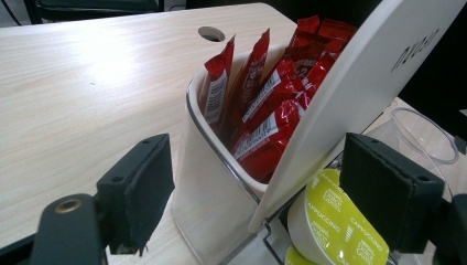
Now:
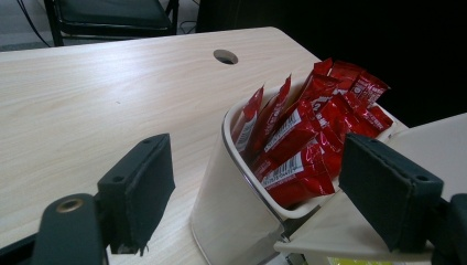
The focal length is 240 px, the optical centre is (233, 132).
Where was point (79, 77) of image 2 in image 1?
[49, 58]
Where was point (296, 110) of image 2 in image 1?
[276, 71]
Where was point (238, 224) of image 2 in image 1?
[213, 205]
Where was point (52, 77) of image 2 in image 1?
[17, 58]
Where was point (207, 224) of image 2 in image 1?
[185, 207]
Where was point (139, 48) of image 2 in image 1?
[116, 26]
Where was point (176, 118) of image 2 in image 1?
[157, 99]
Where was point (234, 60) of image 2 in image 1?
[220, 37]
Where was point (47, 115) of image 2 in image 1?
[11, 98]
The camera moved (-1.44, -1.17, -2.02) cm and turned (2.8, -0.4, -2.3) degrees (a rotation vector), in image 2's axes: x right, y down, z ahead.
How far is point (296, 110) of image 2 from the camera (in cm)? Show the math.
In image 1: (276, 71)
Lens distortion: small
With the camera's turn undone = (276, 71) rotated by (-2.8, 0.4, 2.3) degrees = (279, 85)
Disparity in y = 85 - 110 = -25 px
Pixels from centre = 85 - 132 = -47 px
Depth = (focal length * move down - pixels from centre * move ahead) / disparity = (240 * (-1.17) - (-47) * (-2.02)) / (-25) = (-280.8 - 94.94) / (-25) = -375.74 / (-25) = 15.0 cm
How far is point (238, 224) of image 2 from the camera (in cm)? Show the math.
In image 1: (213, 205)
Lens distortion: small
With the camera's turn undone = (213, 205) rotated by (-2.8, 0.4, 2.3) degrees = (211, 217)
Disparity in x = 211 - 238 = -27 px
Pixels from centre = 211 - 233 = -22 px
Depth = (focal length * move right - pixels from centre * move ahead) / disparity = (240 * (-1.44) - (-22) * (-2.02)) / (-27) = (-345.6 - 44.44) / (-27) = -390.04 / (-27) = 14.4 cm
